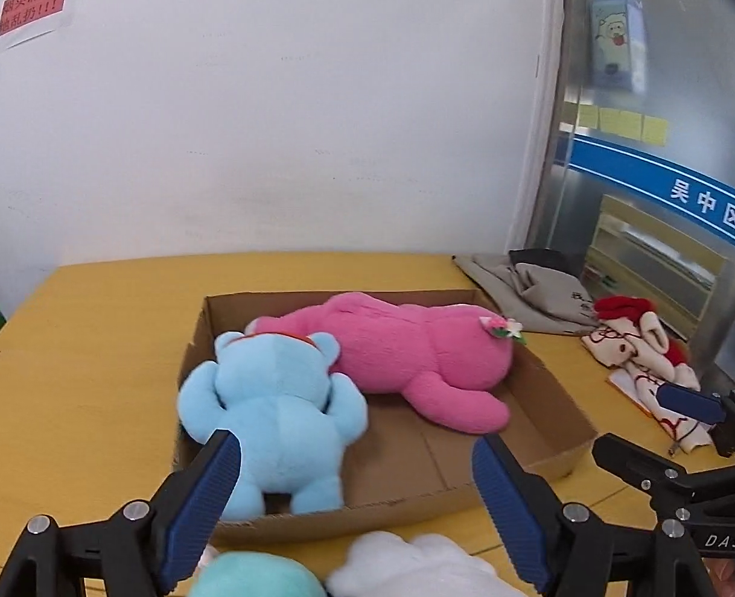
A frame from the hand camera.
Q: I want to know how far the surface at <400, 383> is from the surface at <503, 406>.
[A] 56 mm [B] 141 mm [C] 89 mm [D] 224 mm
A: [B] 141 mm
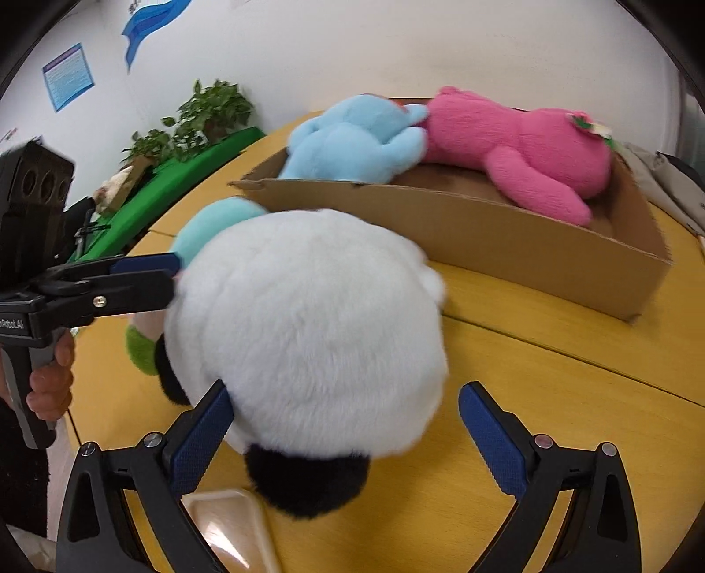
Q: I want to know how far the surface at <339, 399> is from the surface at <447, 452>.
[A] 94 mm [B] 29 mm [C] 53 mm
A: [A] 94 mm
